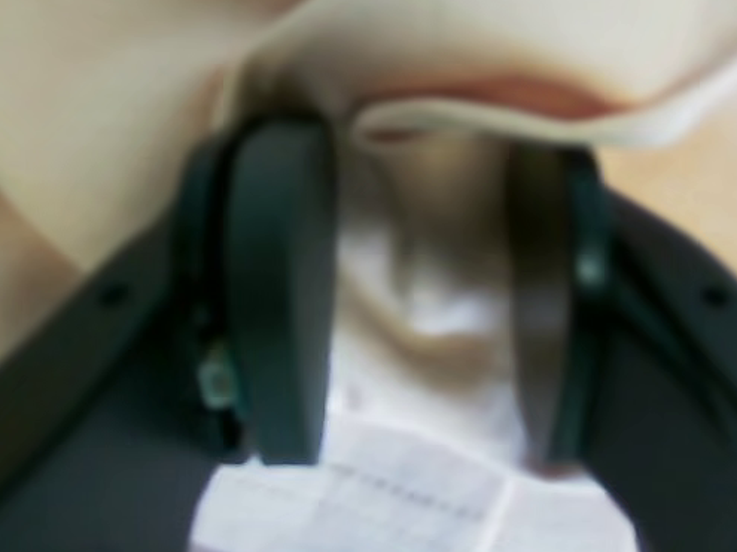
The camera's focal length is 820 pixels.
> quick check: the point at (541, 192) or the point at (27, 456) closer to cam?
The point at (27, 456).
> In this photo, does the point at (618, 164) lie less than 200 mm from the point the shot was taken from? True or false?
True.
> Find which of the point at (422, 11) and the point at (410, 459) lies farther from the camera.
The point at (410, 459).
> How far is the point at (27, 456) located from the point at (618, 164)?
99 mm.
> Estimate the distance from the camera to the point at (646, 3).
119 mm.
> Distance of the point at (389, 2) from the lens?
107 mm.
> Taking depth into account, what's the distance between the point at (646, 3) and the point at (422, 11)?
38 mm.
